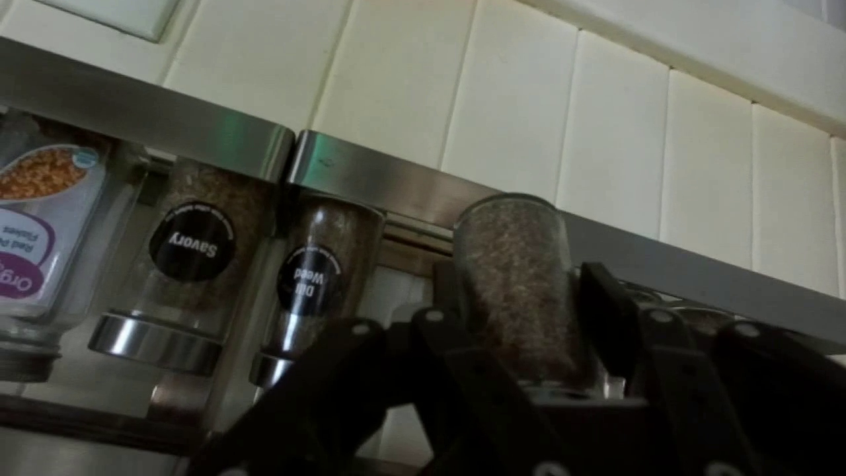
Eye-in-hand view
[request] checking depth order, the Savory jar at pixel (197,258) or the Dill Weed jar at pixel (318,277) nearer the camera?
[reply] The Savory jar
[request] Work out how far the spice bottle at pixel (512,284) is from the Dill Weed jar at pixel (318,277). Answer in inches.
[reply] 3.8 inches
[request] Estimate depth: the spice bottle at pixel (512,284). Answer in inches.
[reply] 6.0 inches
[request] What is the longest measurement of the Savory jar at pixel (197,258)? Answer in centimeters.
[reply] 7.6 centimeters
